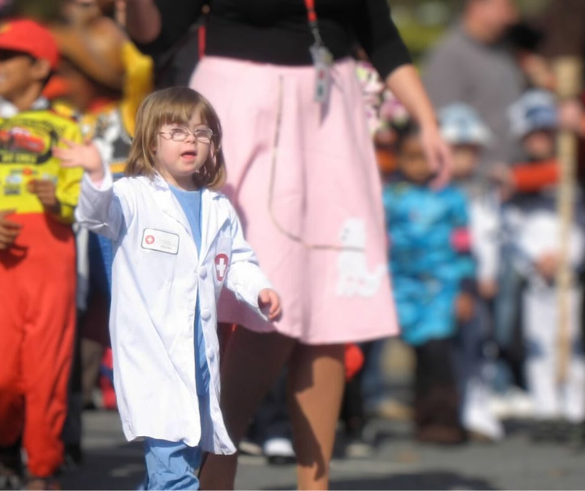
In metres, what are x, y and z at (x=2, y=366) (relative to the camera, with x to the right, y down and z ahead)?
(-1.03, 0.43, 10.60)

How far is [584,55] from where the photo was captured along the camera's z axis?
26719mm

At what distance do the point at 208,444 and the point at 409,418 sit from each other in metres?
10.1

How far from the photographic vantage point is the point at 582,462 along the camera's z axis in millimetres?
14812

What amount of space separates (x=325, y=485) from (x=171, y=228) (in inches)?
59.4

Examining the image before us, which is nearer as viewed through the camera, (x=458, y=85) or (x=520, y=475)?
(x=520, y=475)

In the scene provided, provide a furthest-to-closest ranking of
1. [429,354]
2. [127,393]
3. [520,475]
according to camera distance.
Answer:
[429,354] → [520,475] → [127,393]

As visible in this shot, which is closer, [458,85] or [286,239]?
[286,239]

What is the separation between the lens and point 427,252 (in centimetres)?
1695

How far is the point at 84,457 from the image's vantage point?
43.4ft

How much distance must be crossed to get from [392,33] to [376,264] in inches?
33.6

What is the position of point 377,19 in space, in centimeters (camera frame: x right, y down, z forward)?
(29, -79, 1037)

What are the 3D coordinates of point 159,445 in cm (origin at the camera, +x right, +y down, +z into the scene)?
(-38, 57, 861)

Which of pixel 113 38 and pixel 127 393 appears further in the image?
pixel 113 38

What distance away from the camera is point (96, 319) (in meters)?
11.9

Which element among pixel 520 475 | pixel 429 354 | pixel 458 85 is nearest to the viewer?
pixel 520 475

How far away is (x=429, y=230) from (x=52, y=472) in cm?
635

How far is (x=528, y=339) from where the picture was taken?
18.5 meters

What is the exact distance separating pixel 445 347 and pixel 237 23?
703 cm

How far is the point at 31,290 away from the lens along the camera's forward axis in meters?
10.8

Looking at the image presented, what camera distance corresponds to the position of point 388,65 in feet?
34.2

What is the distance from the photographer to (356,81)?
412 inches

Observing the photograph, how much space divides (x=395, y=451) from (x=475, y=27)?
6.42m
